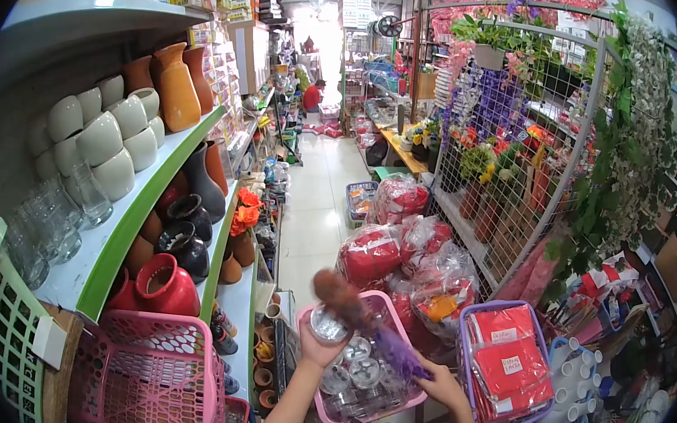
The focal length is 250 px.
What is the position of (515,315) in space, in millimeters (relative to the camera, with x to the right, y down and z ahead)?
(616, 365, 655)

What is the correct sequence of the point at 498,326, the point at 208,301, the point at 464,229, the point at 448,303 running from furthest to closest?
the point at 464,229, the point at 448,303, the point at 498,326, the point at 208,301

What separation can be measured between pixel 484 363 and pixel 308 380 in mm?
495

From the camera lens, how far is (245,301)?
101.0 centimetres

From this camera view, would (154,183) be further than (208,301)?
No

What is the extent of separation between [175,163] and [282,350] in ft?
3.037

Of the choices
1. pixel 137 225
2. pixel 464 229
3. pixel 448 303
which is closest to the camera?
pixel 137 225

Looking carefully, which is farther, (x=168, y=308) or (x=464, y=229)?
(x=464, y=229)

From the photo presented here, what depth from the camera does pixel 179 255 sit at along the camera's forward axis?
529 mm

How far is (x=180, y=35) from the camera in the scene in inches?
24.27

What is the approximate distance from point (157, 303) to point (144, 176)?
0.908 ft

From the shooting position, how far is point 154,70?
0.503 metres

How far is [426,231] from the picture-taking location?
4.038ft

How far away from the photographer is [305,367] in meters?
0.430

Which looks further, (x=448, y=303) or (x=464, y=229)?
(x=464, y=229)

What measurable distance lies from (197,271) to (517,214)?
1.143m

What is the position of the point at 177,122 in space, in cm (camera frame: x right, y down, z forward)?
(-47.3, -26.0, 59.4)

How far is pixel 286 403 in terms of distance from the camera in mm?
363

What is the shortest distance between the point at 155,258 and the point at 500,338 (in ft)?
3.452

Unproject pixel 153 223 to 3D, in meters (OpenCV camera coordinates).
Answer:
(-0.513, 0.035, 0.557)

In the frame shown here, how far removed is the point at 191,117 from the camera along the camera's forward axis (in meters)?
0.613

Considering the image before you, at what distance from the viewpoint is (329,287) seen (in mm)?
499

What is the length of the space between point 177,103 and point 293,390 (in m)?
0.780
